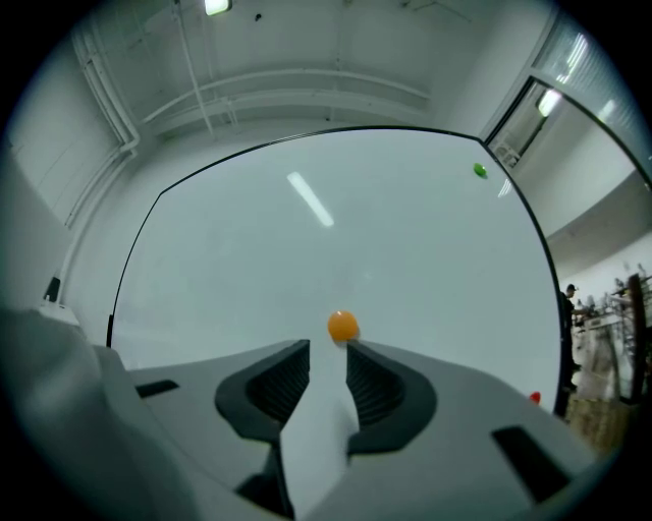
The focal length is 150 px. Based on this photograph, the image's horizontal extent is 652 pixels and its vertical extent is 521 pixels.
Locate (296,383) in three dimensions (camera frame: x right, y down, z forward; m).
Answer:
(-0.019, 0.078, 0.082)

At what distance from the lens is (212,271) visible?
0.688ft

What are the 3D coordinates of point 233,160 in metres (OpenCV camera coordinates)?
(-0.268, -0.289, 0.355)

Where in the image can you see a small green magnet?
[481,170]

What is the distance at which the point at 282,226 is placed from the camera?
21.5 centimetres

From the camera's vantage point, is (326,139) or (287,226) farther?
(326,139)

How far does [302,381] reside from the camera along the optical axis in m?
0.089

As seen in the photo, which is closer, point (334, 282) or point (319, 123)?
point (334, 282)

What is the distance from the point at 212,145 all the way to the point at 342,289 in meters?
2.195

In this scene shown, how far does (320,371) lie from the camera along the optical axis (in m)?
0.135

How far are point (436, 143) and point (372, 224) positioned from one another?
27.7 cm

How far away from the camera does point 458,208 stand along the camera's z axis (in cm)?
17.8

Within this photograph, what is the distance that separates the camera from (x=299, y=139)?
1.054ft

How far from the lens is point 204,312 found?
0.602 ft

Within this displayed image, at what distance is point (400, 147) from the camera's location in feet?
0.818

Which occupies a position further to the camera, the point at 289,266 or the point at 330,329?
the point at 289,266

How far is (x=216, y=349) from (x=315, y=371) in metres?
0.136

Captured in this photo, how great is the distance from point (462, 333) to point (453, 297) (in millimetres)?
40

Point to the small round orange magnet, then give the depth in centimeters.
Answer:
(341,327), 14.8 centimeters

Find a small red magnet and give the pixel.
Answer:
[533,398]
